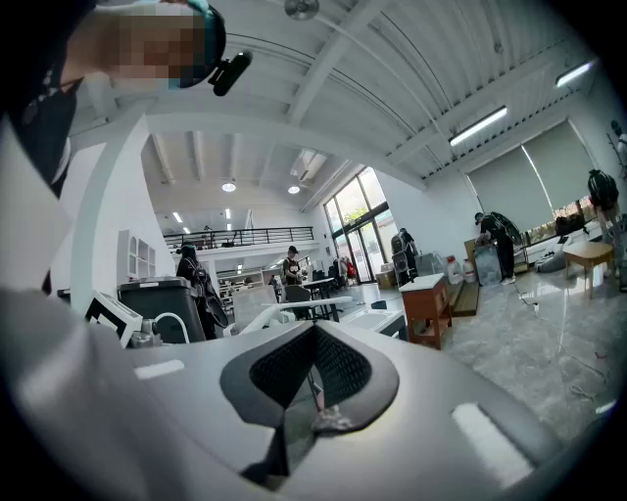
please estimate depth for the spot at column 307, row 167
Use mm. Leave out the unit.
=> 4951
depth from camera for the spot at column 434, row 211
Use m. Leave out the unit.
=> 3.128
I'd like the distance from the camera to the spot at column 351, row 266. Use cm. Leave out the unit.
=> 588.9
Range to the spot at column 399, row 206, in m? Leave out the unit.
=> 3.920
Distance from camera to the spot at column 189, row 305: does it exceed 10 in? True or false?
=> True.
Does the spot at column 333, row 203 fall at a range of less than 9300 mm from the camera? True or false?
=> True.
